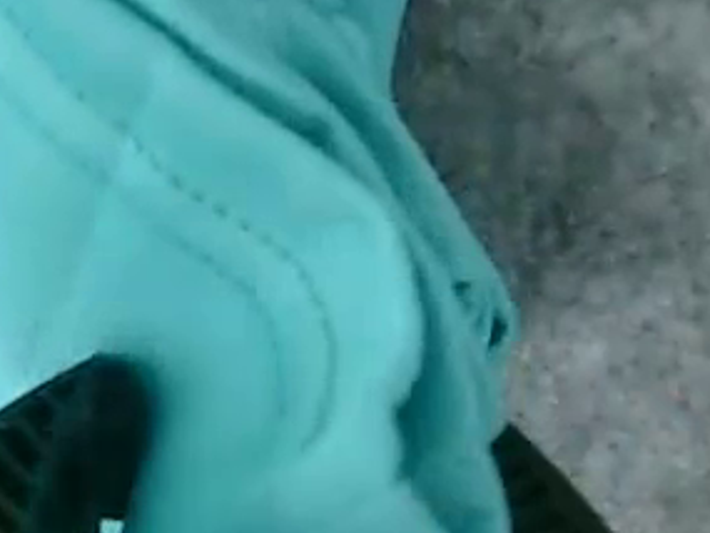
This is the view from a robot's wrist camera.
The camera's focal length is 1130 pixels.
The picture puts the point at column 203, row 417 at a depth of 11.2 cm.
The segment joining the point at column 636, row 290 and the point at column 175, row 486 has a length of 5.2 cm.
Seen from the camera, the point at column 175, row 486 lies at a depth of 11.1 cm.
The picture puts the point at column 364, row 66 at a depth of 10.8 cm.
